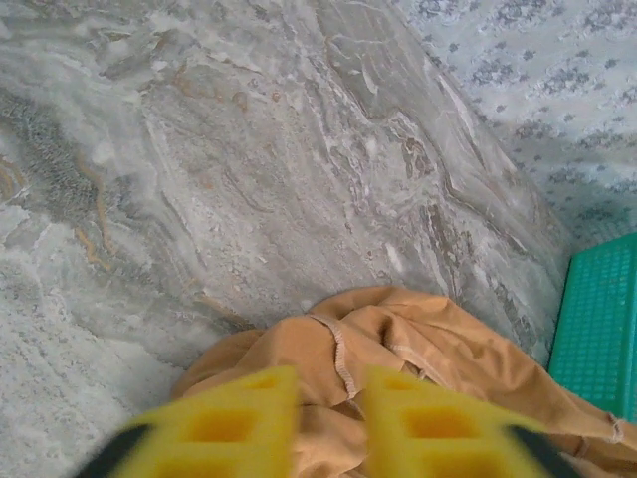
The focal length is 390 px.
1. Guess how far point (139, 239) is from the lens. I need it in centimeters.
24.1 cm
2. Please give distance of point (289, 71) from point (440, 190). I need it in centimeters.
21.7 cm
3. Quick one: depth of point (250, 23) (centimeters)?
31.3 cm
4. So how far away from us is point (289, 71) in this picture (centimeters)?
33.2 cm
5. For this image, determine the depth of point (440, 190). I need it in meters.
0.446 m
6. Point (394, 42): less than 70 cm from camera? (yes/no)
yes
